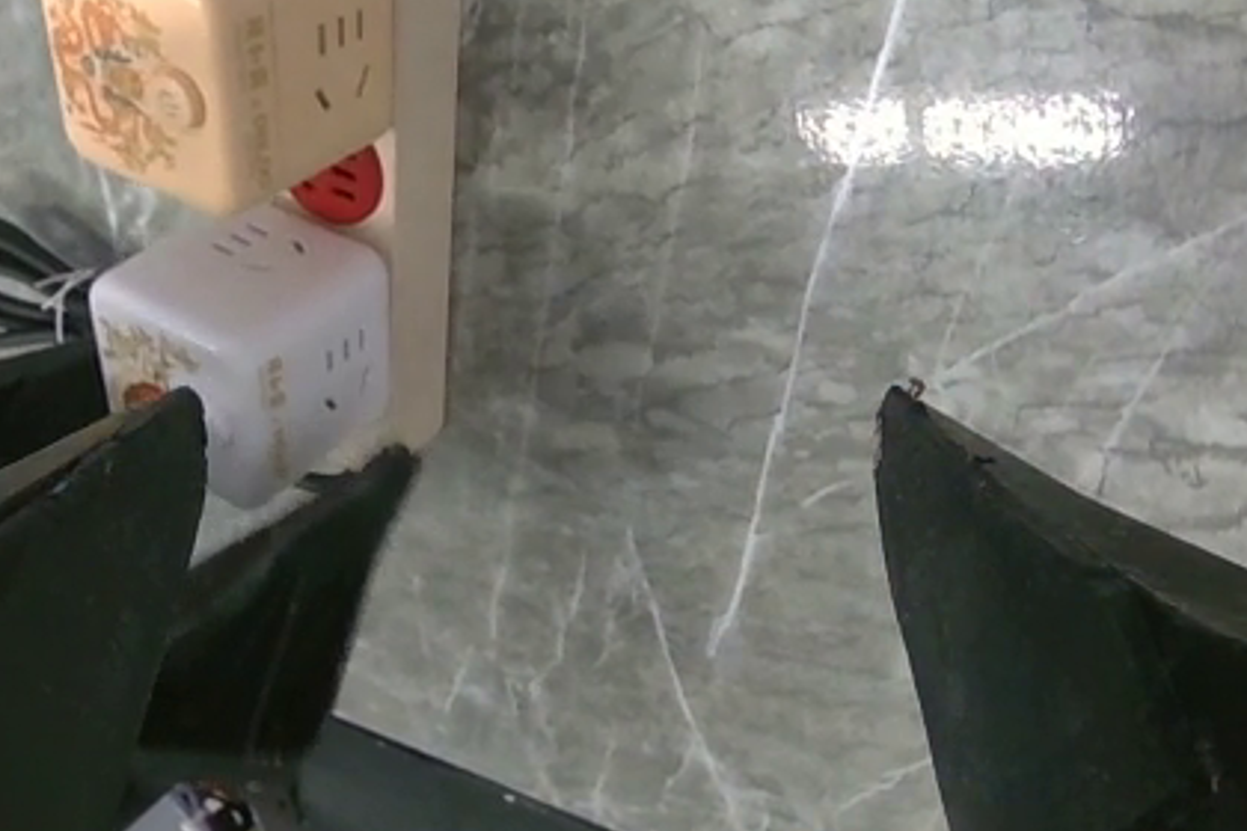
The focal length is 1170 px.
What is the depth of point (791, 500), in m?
0.317
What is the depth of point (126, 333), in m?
0.299
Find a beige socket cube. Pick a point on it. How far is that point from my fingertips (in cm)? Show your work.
Where the fingertips would meet: at (532, 421), depth ≈ 14.9 cm
Beige socket cube: at (218, 16), depth ≈ 23.4 cm
Ahead = object depth − fingertip depth = 23.4 − 14.9 = 8.5 cm
Right of the fingertips ≈ -6.6 cm
Down from the fingertips ≈ -7.1 cm
Distance = √(ahead² + right² + down²) = √(8.5² + (-6.6)² + (-7.1)²) = 12.9 cm
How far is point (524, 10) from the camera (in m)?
0.298
